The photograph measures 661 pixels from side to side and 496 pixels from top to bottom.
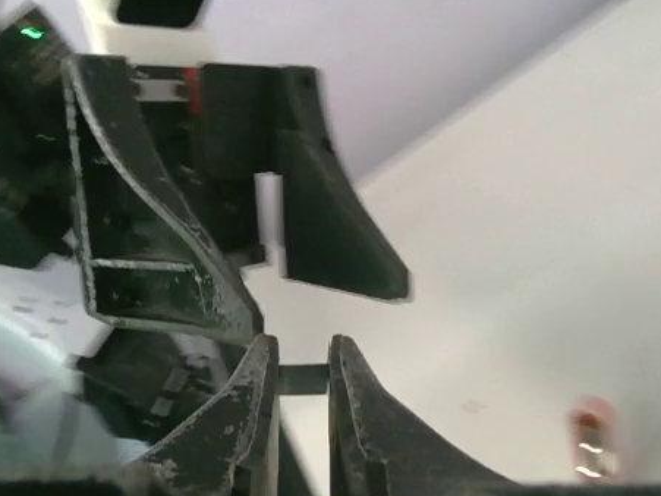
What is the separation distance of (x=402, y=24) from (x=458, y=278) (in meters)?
0.40

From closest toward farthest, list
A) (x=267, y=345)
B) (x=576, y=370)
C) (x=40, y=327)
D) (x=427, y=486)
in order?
(x=427, y=486)
(x=267, y=345)
(x=576, y=370)
(x=40, y=327)

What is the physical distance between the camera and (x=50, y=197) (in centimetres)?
33.6

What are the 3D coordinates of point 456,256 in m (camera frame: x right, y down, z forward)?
(0.118, 0.008, 0.595)

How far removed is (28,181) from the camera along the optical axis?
0.33 metres

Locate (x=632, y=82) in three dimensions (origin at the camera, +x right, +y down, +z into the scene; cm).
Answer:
(30.7, -16.7, 65.4)

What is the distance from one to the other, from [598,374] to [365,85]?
1.708 feet

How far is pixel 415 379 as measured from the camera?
1.676ft

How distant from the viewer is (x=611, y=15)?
77.1 centimetres

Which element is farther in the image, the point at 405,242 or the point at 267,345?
the point at 405,242

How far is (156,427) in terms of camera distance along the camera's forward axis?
0.51 metres

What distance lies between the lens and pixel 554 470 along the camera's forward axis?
1.305 ft

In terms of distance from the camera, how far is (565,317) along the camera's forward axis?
48.2 cm

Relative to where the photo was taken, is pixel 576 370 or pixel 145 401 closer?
pixel 576 370

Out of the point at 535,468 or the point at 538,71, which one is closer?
the point at 535,468

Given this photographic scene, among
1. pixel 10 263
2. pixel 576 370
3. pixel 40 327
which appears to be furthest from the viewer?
pixel 40 327

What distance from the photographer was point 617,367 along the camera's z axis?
0.43 m

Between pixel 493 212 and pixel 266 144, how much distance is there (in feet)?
1.22

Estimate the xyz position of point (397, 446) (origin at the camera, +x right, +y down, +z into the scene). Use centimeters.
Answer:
(0.9, 2.7, 8.3)

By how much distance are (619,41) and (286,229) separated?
23.54 inches

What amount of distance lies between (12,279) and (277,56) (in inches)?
16.79

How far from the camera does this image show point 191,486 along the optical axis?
6.7 cm
